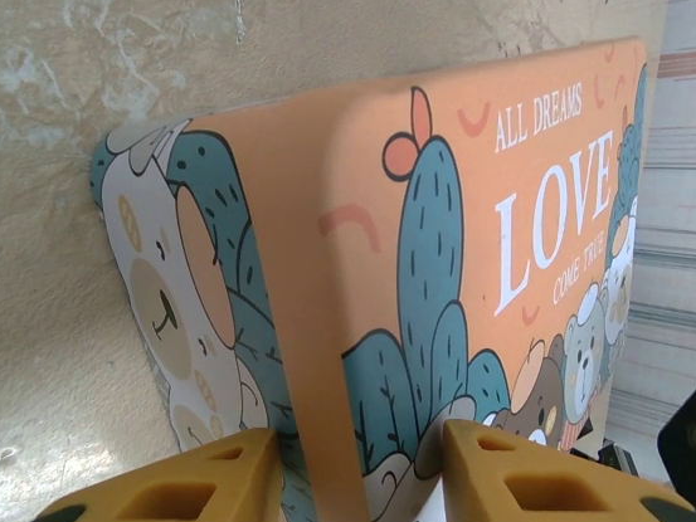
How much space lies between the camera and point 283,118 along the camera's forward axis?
6.5cm

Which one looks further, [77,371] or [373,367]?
[77,371]

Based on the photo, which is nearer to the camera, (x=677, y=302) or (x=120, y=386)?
(x=120, y=386)

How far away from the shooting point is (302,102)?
6.5cm

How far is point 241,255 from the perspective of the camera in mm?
76

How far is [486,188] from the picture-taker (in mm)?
90

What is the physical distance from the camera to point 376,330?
0.229 feet

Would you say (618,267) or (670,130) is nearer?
(618,267)

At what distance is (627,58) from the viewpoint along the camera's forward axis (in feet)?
0.490

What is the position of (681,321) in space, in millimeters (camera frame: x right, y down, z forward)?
(400, 72, 579)

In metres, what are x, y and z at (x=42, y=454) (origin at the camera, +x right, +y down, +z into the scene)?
(-0.067, 0.042, 0.106)

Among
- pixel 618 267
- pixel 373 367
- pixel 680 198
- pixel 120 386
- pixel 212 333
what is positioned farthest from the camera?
pixel 680 198

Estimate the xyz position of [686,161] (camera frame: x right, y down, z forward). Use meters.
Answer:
(0.397, -0.117, 0.568)

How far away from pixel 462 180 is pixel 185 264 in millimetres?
51

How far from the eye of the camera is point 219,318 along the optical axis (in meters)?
0.087

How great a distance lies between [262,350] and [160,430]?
2.57 inches

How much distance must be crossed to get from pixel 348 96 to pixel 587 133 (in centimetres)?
9.3

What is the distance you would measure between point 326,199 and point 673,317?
66.1 centimetres

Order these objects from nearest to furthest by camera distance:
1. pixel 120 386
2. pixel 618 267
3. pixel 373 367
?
pixel 373 367, pixel 120 386, pixel 618 267

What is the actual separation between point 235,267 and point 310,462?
3.5 centimetres

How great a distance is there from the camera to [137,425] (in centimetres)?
12.2

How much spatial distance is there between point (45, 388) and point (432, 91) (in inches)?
3.90

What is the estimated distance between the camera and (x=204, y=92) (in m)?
0.124
